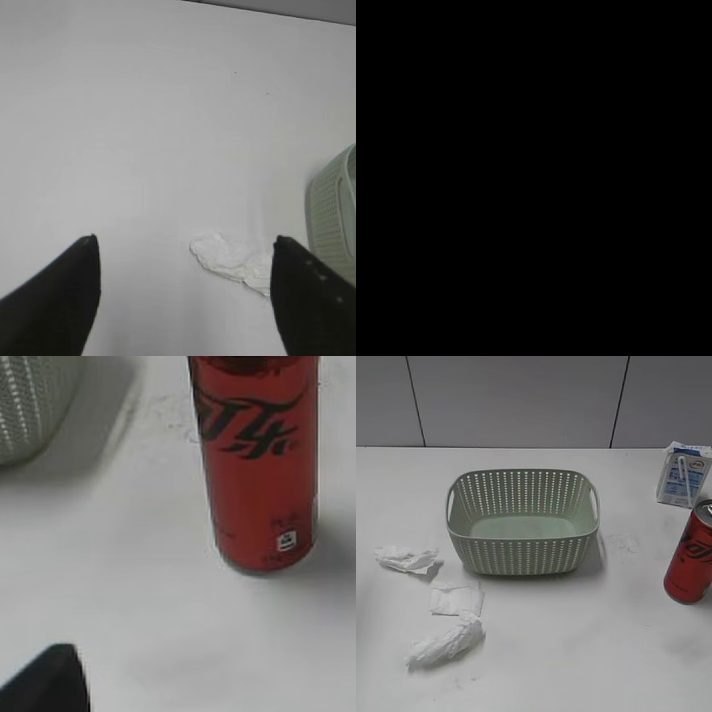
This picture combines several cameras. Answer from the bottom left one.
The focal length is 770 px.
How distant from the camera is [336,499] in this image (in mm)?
447

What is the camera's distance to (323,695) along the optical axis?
1.200ft

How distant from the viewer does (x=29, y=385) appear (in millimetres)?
448

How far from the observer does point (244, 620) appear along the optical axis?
0.402 metres

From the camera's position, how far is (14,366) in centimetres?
42.9

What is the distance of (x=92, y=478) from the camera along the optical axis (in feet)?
1.609

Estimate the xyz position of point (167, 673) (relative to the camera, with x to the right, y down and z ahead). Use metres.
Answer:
(-0.005, 0.069, 0.389)

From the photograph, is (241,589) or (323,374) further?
(323,374)

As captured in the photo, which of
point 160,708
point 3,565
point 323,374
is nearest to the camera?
point 160,708

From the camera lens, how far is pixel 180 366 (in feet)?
1.811

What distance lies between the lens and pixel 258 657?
1.267 feet

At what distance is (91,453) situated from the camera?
506 mm

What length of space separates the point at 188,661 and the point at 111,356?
0.267m

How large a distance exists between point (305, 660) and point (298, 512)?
0.251 ft

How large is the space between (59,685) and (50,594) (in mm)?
332

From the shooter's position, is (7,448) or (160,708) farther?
(7,448)

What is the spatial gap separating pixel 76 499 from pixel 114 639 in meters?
0.108

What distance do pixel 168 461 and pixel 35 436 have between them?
80 millimetres

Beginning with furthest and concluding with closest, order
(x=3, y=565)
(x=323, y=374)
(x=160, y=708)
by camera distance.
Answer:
(x=323, y=374) > (x=3, y=565) > (x=160, y=708)

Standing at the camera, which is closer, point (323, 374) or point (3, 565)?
point (3, 565)

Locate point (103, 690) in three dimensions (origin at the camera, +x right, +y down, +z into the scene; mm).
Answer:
(-36, 77, 390)

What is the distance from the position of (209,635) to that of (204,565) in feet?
0.152

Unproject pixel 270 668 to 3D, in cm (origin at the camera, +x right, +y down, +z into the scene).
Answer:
(4.5, 6.7, 38.1)
